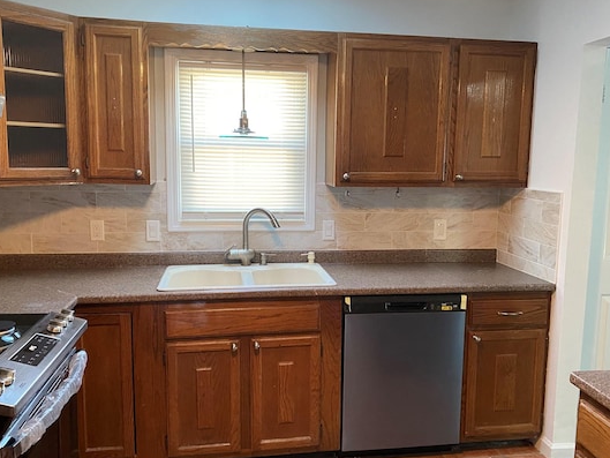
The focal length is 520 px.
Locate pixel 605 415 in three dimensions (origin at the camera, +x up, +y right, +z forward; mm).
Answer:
(-500, 806, 1374)

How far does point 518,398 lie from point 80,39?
2.80 meters

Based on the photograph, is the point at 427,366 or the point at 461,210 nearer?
the point at 427,366

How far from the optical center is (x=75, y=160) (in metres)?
2.51

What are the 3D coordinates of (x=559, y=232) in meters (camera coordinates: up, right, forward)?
(-0.02, 1.27, 2.55)

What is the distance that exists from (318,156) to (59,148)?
1350mm

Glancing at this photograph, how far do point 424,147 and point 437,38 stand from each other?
0.56 metres

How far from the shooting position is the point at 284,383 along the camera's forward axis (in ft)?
8.21

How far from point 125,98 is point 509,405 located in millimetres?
2470

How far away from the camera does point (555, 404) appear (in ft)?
8.58

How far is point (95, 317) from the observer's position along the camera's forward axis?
231 centimetres

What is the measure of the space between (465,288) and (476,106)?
976 millimetres

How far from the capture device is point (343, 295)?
8.12ft

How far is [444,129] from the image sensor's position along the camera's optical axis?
8.96 feet

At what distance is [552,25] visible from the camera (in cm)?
262

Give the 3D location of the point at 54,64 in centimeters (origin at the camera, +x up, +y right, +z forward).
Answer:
(76, -116, 242)

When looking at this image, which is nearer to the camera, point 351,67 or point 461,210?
point 351,67

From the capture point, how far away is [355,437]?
8.45 ft

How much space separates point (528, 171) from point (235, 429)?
204cm

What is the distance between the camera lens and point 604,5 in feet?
7.39
